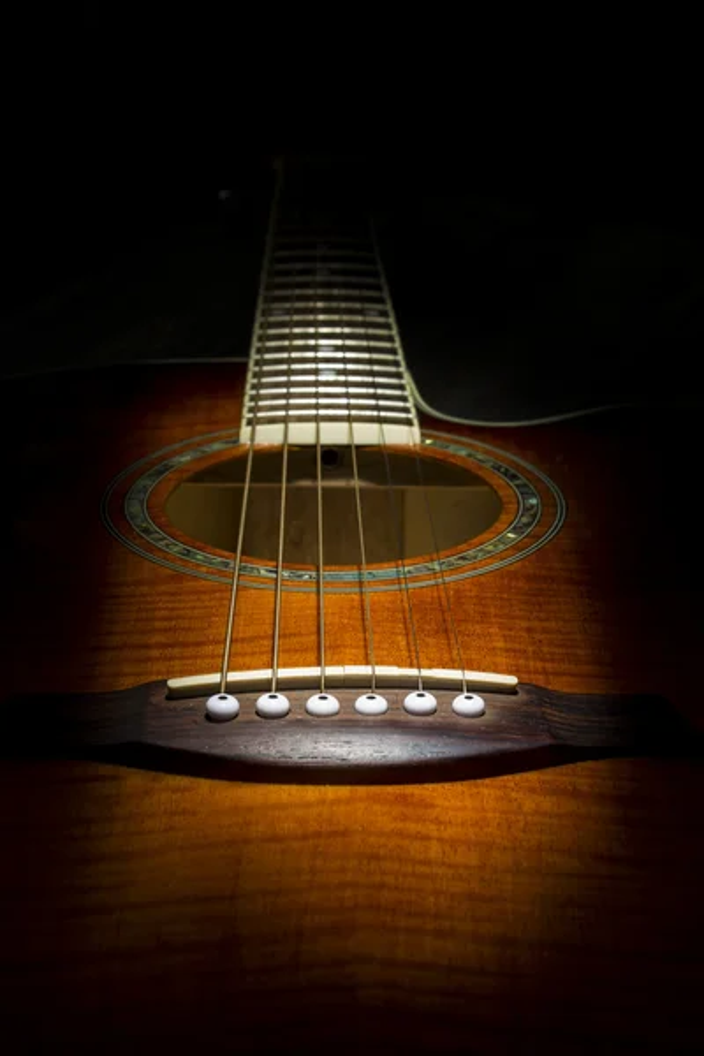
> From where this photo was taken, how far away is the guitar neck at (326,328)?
600 millimetres.
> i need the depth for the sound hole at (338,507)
583 millimetres.
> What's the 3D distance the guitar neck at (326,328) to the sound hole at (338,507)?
62 millimetres.
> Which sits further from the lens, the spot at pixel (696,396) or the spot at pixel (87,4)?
The spot at pixel (87,4).
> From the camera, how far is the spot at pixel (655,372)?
615 millimetres.
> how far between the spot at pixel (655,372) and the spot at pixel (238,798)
294 millimetres.
